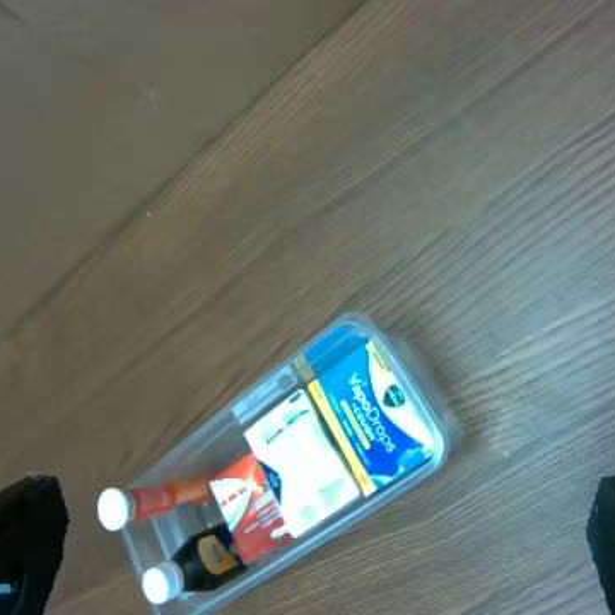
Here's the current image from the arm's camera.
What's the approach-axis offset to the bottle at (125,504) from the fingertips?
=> 283 mm.
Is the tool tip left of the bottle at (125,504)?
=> No.
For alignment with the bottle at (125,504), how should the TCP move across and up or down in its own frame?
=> 167 mm left, 277 mm down.
